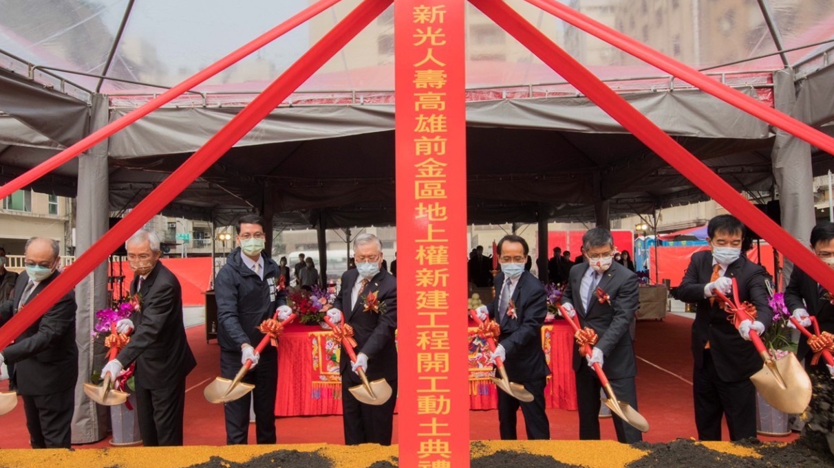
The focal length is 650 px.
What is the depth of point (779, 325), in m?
3.672
